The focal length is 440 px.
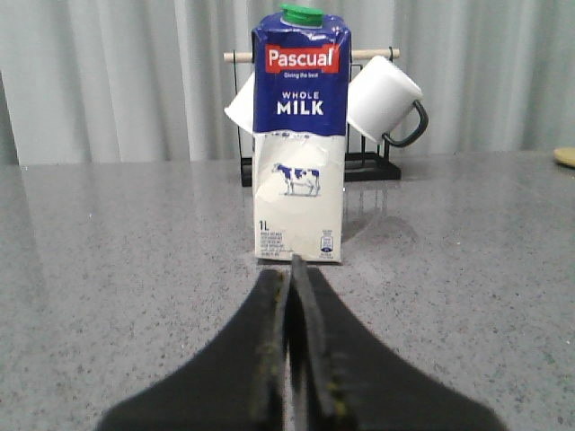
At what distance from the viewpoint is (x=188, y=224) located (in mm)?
478

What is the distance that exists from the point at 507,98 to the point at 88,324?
0.76 metres

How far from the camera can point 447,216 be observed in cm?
48.2

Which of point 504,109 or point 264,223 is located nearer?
point 264,223

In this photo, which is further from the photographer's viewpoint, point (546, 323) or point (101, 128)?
point (101, 128)

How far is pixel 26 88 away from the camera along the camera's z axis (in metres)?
0.72

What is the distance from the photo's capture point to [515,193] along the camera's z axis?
0.55m

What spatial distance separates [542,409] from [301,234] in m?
0.20

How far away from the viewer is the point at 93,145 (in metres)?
0.77

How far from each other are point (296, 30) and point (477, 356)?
0.25m

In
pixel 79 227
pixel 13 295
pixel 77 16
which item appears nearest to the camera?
pixel 13 295

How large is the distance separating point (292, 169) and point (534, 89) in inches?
24.62

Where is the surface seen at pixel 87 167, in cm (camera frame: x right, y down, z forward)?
(-34.2, -4.8, 75.6)

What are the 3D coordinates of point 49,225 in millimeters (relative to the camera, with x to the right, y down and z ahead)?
(-260, 33, 484)

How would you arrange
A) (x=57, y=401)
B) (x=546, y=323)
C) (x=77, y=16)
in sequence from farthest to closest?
(x=77, y=16) → (x=546, y=323) → (x=57, y=401)

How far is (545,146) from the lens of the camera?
0.82 meters

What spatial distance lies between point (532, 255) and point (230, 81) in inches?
21.15

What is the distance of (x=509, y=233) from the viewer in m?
0.43

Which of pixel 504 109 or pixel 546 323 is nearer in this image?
pixel 546 323

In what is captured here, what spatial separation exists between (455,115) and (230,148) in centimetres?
40.5

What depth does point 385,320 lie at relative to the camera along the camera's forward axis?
0.30m

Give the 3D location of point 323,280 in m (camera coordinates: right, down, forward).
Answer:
(0.009, 0.021, 0.111)

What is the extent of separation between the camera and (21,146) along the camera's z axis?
0.75 m
